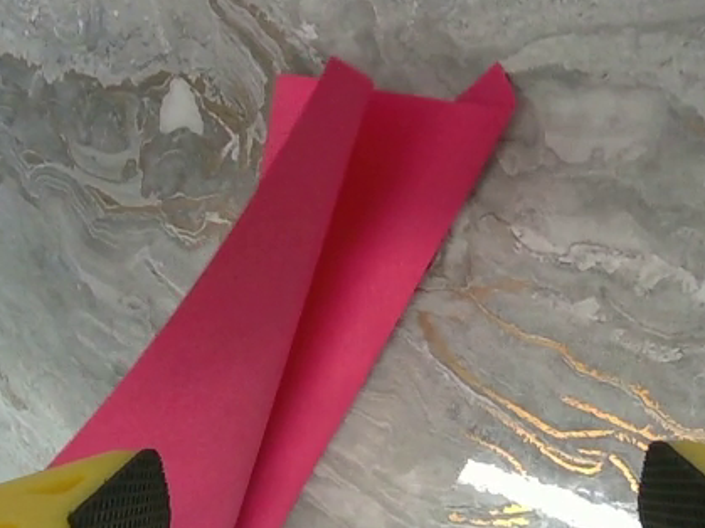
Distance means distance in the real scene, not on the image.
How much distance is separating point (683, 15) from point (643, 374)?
0.070 meters

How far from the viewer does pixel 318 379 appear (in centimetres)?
17.5

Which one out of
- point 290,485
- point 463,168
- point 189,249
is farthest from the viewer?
point 189,249

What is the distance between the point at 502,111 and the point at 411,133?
22mm

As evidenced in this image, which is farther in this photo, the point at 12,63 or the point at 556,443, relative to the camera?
the point at 12,63

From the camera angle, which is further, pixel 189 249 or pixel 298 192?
pixel 189 249

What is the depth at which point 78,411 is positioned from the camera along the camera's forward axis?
0.879 feet

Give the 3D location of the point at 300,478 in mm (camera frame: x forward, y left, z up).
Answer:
(190, 14, -60)

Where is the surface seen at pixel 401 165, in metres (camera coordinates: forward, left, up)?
(0.153, -0.012, 0.023)

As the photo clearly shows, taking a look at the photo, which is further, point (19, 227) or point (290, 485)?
point (19, 227)

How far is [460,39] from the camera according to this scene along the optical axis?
14.6 centimetres

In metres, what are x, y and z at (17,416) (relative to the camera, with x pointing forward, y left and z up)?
(0.300, 0.146, -0.066)

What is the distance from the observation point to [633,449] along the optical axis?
133mm

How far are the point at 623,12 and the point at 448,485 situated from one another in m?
0.115

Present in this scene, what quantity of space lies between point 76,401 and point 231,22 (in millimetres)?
163

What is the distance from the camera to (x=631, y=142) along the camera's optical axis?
0.411 feet

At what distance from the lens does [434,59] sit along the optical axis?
0.151m

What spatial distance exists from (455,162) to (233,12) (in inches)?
3.49

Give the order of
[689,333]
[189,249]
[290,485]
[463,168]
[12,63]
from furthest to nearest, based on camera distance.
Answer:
1. [12,63]
2. [189,249]
3. [290,485]
4. [463,168]
5. [689,333]

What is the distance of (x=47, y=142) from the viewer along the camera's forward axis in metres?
0.261

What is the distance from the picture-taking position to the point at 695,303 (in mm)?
122

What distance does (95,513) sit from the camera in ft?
0.258

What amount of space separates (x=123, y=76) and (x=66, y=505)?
0.181 m
